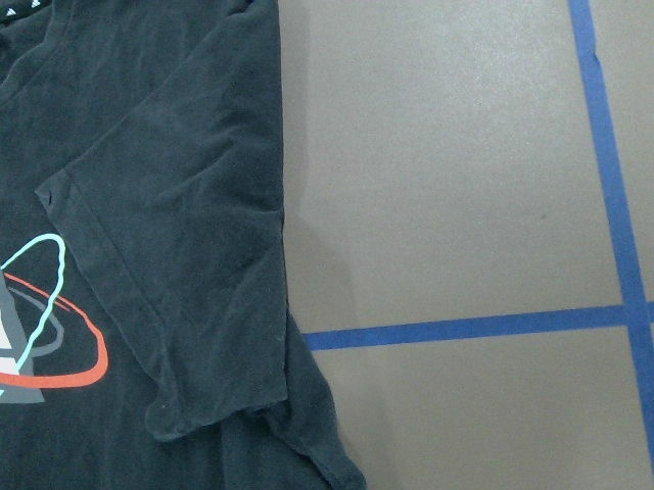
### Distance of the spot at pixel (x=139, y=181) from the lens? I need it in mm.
285mm.

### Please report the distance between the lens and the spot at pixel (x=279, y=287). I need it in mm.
238mm.

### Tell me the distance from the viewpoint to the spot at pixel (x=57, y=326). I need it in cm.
29.2cm.

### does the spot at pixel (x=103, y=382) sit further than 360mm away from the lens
No.

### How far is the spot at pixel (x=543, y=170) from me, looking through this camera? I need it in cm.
24.1cm.

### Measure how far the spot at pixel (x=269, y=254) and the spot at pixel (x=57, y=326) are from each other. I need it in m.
0.153m.

